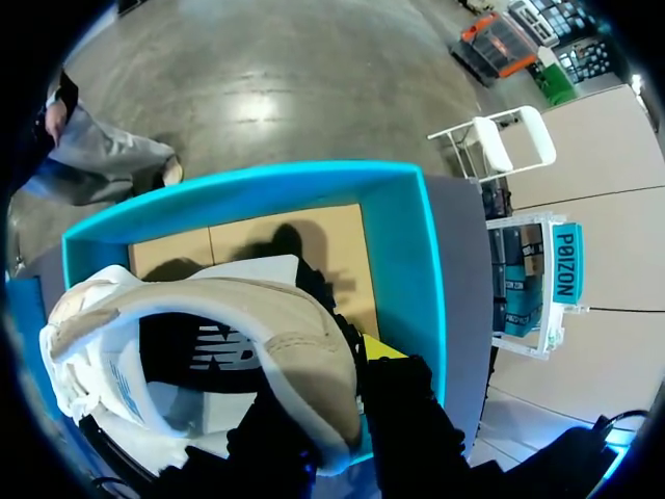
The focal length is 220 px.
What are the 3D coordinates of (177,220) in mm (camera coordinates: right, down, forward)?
(-176, -36, 175)

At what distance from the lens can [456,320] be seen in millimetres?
388

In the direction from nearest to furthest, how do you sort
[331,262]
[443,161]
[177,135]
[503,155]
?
[331,262], [177,135], [503,155], [443,161]

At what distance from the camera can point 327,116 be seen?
1131mm

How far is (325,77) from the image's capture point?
1.129m

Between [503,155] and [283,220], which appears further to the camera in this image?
[503,155]

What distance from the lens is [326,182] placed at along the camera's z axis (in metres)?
0.188

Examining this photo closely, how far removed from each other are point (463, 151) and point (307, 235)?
1851 millimetres

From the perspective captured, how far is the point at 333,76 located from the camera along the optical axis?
114.6 cm

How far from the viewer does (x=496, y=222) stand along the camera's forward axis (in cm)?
109.5

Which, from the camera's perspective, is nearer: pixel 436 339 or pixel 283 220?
pixel 436 339

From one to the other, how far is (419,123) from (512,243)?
108.7 cm

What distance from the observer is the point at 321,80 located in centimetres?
111.8

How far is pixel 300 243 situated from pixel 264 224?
5.4 centimetres

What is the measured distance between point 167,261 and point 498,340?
5.189 ft

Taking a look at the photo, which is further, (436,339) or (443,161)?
(443,161)

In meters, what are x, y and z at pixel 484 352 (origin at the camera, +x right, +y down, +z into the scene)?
(0.343, 0.243, 0.429)

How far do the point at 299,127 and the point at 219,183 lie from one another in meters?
1.176

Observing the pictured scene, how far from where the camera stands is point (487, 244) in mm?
432

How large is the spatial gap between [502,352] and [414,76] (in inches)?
101.14

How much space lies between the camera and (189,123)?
841 mm

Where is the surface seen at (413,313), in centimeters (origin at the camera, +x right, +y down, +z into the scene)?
(7.4, 6.5, 23.1)

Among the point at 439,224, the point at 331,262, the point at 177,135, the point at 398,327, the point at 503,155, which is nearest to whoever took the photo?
the point at 398,327
